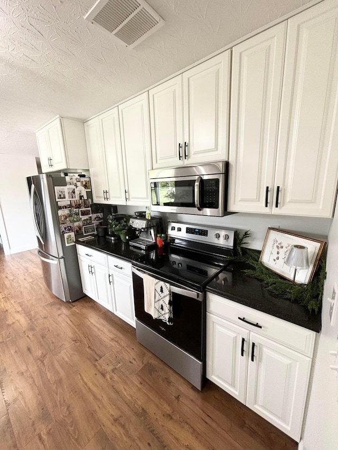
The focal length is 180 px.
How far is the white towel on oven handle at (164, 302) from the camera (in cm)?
145.2
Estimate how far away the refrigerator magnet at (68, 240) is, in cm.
247.9
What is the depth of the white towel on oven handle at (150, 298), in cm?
155.6
